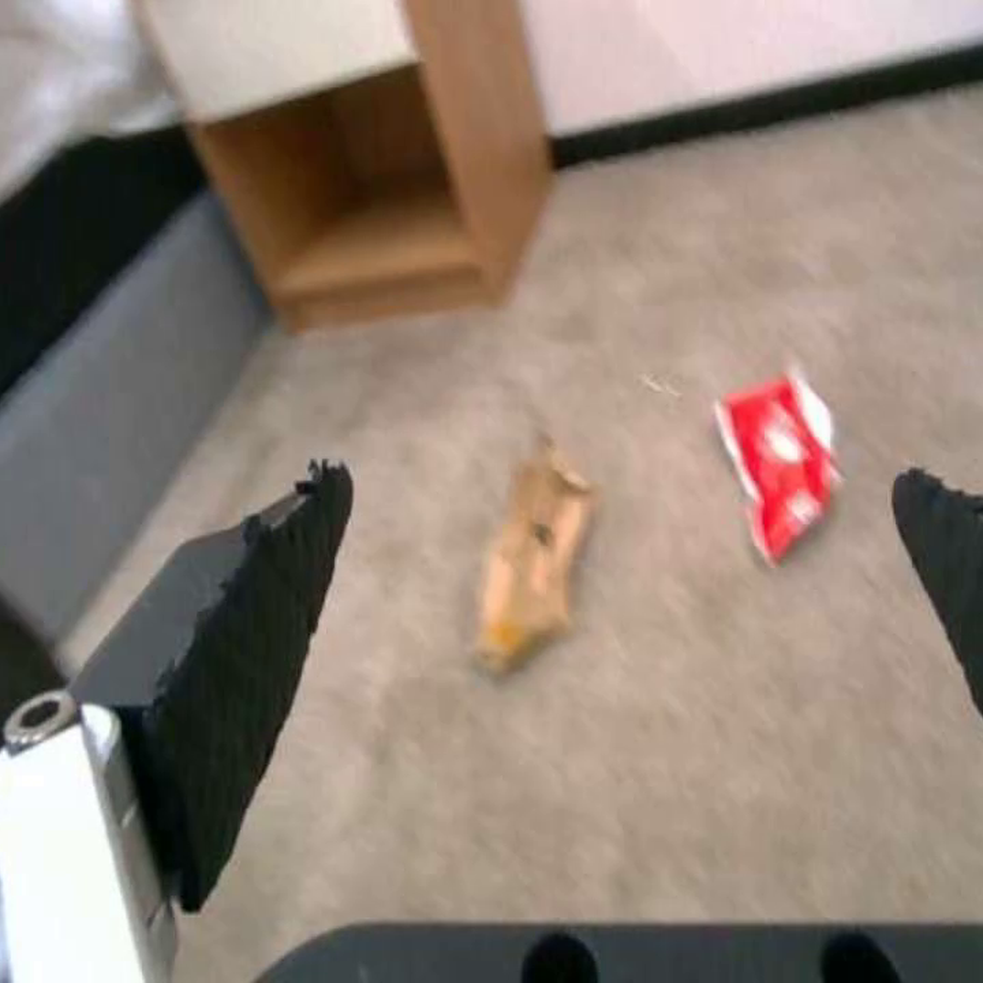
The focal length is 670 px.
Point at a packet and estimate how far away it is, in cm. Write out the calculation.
Position in the image: (780, 458)
Edge pixels: (739, 479), (833, 449)
Apparent size = sqrt((833 - 739)^2 + (479 - 449)^2) = 99 px
True size: about 9.3 cm
Distance = focal length * true size / apparent size = 670 * 9.3 / 99 = 62.9 cm
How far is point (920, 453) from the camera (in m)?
0.618
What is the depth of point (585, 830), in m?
0.506
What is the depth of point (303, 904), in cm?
53.3
